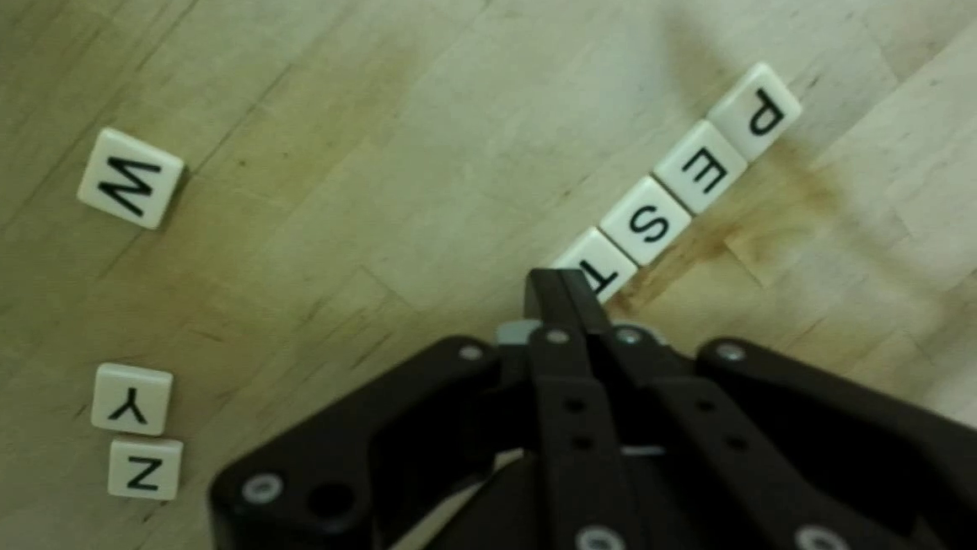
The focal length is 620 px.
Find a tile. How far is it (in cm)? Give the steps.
Pixel: (131, 171)
Edges: (115, 215), (144, 143)
Apparent span = √((144 − 115)² + (215 − 143)²) = 78 px
Actual span ≈ 1.9 cm
Distance = focal length × actual span / apparent span = 620 × 1.9 / 78 = 15.1 cm
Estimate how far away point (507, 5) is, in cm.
14.5
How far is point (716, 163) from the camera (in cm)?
16.3
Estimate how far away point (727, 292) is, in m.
0.183
